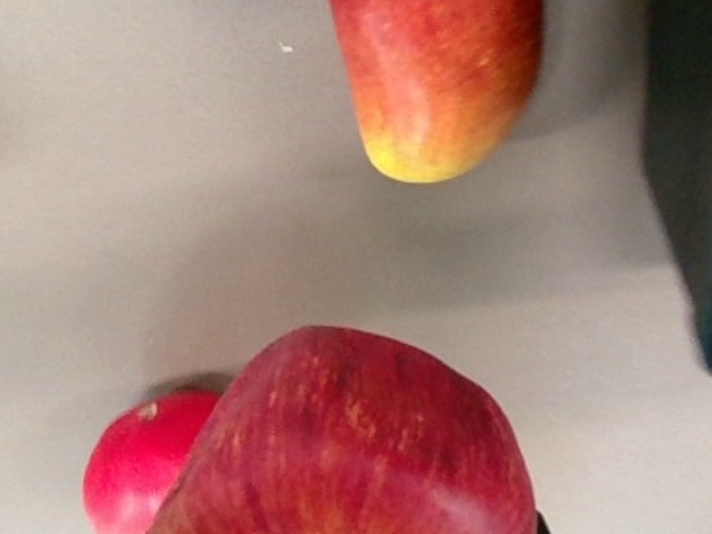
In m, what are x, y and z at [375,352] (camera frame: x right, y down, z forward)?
(0.004, 0.016, 0.138)

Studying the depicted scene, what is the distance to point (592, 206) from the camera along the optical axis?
0.941ft

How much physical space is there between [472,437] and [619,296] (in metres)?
0.203

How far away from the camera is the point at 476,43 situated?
0.201m

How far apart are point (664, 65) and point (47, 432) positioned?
0.318 metres

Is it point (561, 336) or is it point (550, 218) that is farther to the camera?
point (561, 336)

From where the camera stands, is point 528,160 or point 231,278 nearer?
point 528,160

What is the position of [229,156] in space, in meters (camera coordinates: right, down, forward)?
(-0.047, -0.041, 0.284)

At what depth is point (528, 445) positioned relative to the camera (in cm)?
35.9

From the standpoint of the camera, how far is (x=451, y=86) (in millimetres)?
210

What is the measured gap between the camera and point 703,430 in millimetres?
348

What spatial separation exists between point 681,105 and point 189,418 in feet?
0.723

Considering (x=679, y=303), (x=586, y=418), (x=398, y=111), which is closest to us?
(x=398, y=111)

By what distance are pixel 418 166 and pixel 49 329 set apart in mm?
193

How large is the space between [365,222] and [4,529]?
27.7cm

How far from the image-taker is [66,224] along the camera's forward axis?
12.00 inches

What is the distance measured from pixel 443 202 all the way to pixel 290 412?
0.179m

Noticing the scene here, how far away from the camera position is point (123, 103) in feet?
0.902

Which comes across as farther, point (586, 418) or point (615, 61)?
point (586, 418)

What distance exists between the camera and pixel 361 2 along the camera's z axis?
0.200 metres

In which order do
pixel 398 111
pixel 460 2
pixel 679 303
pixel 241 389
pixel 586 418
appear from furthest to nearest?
pixel 586 418 > pixel 679 303 > pixel 398 111 > pixel 460 2 > pixel 241 389

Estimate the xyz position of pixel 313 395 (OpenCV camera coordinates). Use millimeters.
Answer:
(-7, 21, 126)

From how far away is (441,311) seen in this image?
31.8cm
